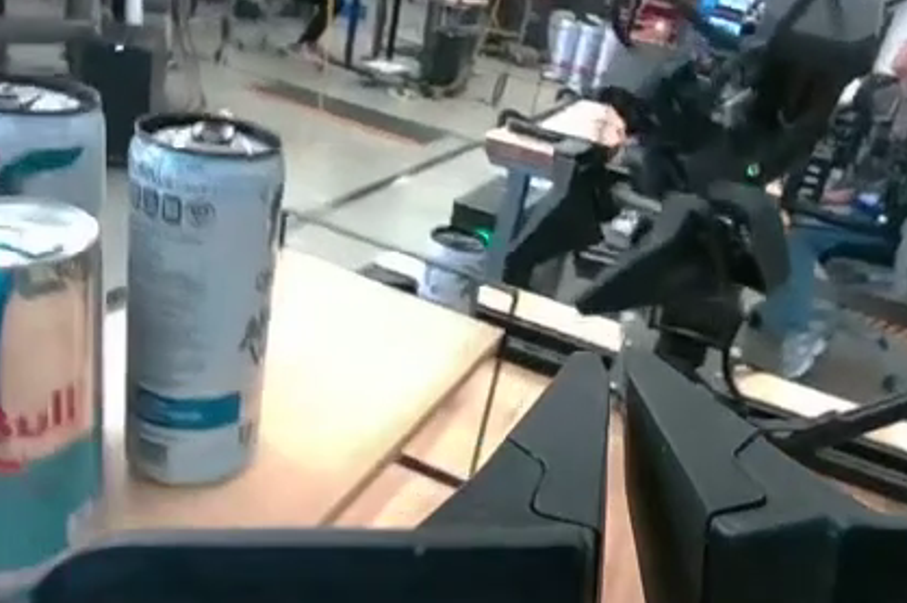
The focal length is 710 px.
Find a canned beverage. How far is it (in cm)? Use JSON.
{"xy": [205, 159], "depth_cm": 25.8}
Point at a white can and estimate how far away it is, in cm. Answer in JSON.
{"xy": [456, 259], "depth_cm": 63.0}
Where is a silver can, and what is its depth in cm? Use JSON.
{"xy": [11, 126], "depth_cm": 25.1}
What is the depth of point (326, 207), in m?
3.23
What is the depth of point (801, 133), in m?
0.42
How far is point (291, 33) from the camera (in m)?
5.29
